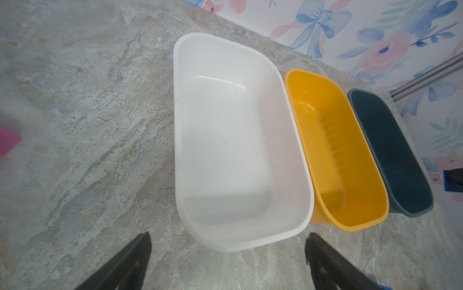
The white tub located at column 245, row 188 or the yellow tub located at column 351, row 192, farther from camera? The yellow tub.
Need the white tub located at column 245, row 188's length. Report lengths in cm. Around 24.7 cm.
